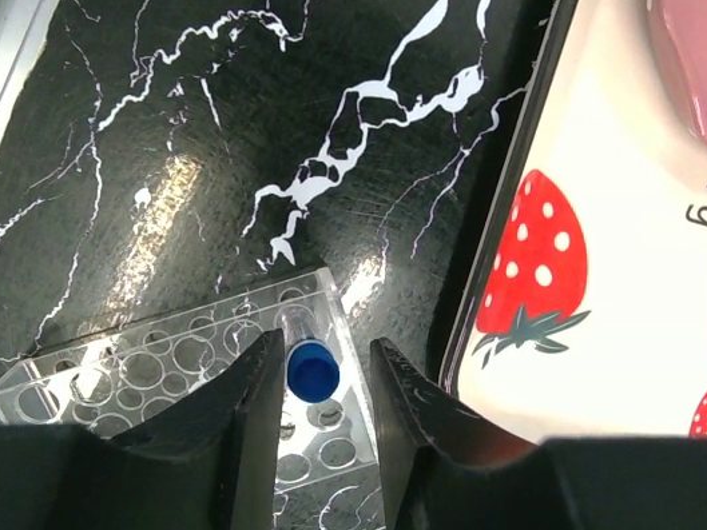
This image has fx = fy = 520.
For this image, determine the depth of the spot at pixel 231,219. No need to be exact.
Approximately 8 inches
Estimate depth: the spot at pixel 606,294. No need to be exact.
Approximately 9 inches
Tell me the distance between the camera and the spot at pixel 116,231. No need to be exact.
Approximately 8 inches
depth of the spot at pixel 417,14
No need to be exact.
Approximately 8 inches
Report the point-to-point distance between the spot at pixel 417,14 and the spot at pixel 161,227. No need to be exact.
Approximately 5 inches
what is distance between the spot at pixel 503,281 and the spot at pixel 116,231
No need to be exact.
Approximately 6 inches
